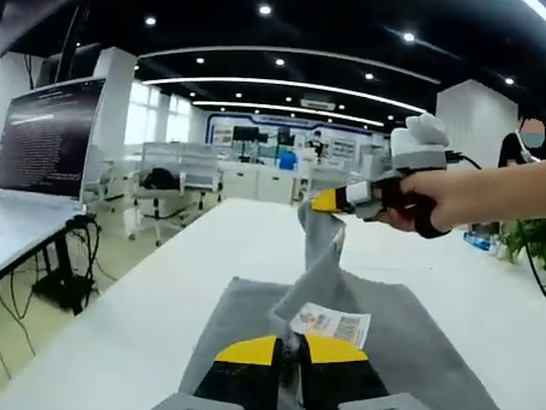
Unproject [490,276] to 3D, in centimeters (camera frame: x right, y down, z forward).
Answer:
(66.5, 21.3, 55.0)

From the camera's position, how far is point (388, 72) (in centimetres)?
379.1

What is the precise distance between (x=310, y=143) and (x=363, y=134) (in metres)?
1.13

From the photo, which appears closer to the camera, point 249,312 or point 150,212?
point 249,312

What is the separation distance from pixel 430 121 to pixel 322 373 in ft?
0.92

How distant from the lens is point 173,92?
5334mm

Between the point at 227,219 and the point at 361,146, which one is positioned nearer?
the point at 227,219

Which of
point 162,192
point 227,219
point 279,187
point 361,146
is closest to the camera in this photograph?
point 227,219

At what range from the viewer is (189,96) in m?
5.33

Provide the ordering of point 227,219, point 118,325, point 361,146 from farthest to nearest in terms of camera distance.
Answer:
point 361,146 > point 227,219 > point 118,325

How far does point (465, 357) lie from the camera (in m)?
0.25

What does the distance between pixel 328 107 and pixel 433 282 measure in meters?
4.94

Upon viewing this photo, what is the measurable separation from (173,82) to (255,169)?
150.33 inches

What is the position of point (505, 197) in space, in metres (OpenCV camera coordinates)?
(0.207, -0.012, 0.158)

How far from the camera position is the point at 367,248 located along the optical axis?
71.3cm

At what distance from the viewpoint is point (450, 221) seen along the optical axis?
0.21 metres

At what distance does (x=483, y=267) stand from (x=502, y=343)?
1.515 ft

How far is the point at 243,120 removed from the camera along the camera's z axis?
5236 millimetres

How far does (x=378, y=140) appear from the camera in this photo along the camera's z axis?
488.3cm

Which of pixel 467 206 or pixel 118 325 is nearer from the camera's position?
pixel 467 206

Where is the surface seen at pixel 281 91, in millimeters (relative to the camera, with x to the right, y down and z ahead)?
(129, -2443, 5117)

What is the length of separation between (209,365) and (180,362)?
0.04 meters

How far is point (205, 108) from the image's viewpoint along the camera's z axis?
212.33 inches
